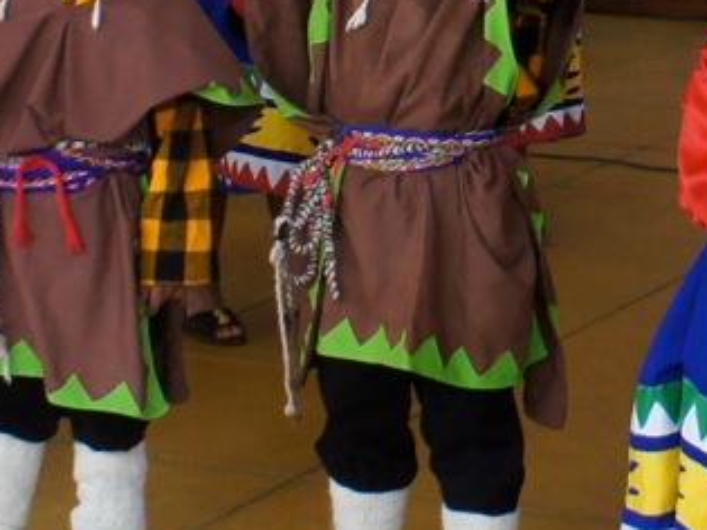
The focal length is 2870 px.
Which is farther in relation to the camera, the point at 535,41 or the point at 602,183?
the point at 602,183

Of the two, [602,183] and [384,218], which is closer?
[384,218]

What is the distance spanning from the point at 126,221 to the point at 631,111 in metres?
4.91

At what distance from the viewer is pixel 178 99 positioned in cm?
458

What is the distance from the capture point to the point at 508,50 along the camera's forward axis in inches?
169

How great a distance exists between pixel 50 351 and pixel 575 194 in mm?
3691

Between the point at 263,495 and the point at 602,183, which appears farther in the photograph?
the point at 602,183

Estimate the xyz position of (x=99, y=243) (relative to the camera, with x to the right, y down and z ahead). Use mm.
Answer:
(-405, -34, 4596)

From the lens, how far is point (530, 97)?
4.47 meters

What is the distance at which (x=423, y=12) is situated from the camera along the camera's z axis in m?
4.30

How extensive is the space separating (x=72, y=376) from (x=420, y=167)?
0.70m

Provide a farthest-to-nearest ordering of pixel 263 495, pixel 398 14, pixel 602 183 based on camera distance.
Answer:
pixel 602 183, pixel 263 495, pixel 398 14

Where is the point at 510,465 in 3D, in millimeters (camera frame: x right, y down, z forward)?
(246, 314, 4490)

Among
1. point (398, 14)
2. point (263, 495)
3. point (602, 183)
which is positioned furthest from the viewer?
point (602, 183)

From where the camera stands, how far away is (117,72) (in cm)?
454

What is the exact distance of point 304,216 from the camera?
445 centimetres

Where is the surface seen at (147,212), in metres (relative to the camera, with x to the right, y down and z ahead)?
(-0.33, -0.08, 4.62)

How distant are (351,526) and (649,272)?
280 centimetres

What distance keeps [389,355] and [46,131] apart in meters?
0.70

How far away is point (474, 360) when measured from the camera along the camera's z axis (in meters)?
4.34

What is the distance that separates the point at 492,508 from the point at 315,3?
2.73 feet

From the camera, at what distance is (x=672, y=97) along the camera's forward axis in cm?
959

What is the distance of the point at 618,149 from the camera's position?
28.6 feet
